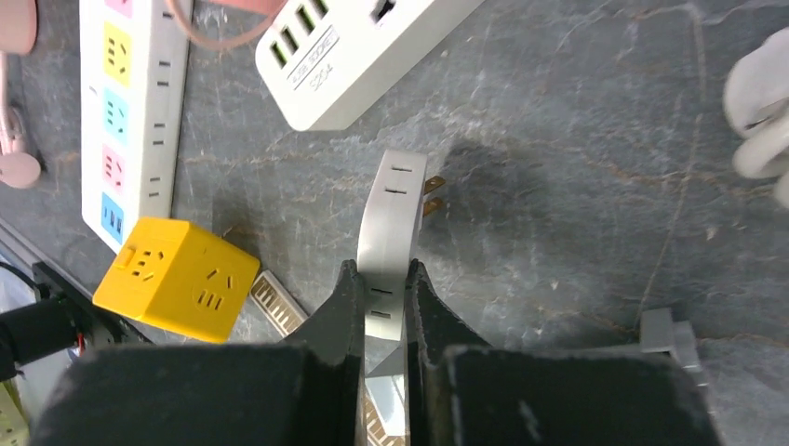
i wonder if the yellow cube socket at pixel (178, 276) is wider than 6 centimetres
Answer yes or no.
Yes

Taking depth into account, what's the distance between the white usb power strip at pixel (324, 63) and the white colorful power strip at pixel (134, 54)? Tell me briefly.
Somewhere around 15.3 centimetres.

